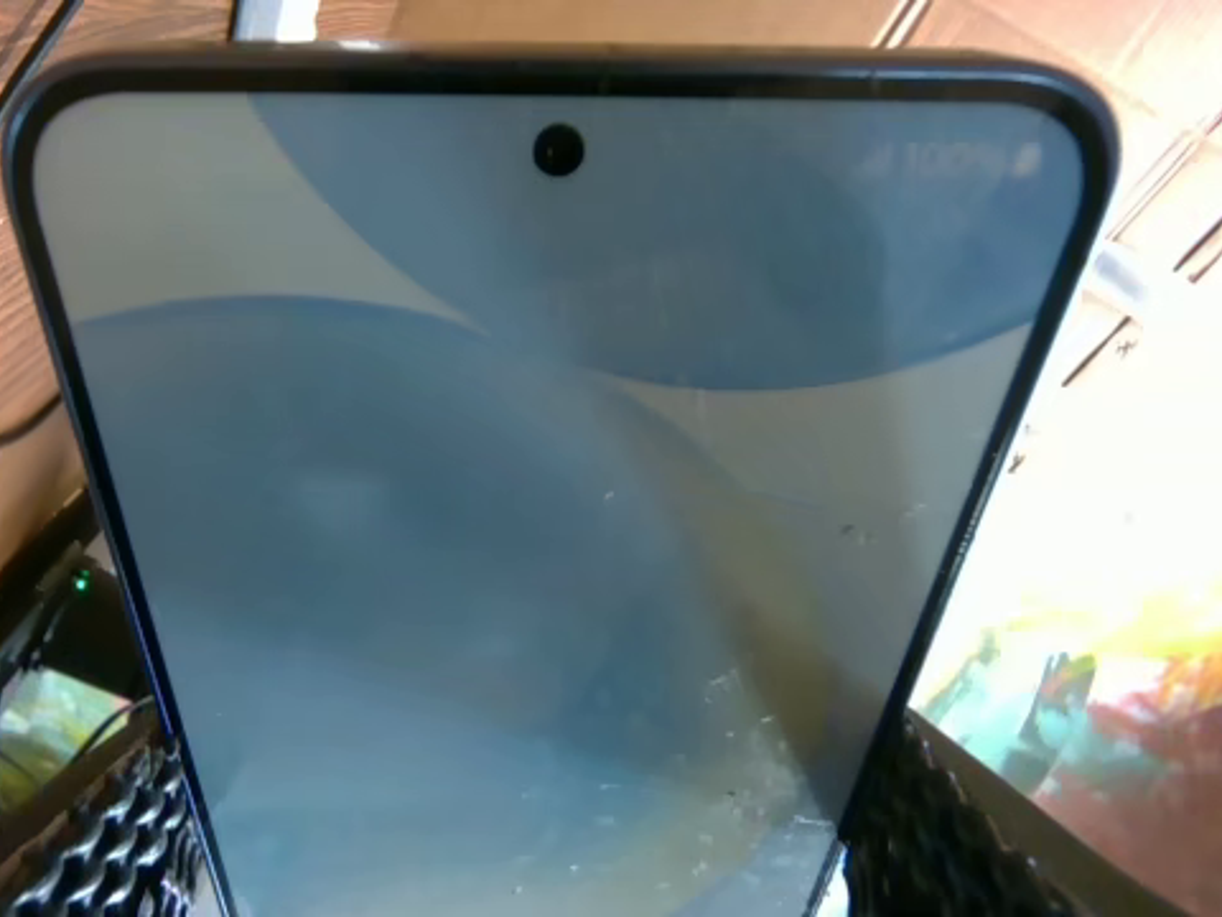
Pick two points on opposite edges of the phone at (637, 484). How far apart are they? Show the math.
Real size ≈ 7.5 cm
Endpoints: (93, 481), (986, 487)
Apparent size = √((986 - 93)² + (487 - 481)²) = 893 px
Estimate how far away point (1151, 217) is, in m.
0.852
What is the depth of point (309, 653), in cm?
7.9
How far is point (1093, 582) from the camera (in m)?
1.100
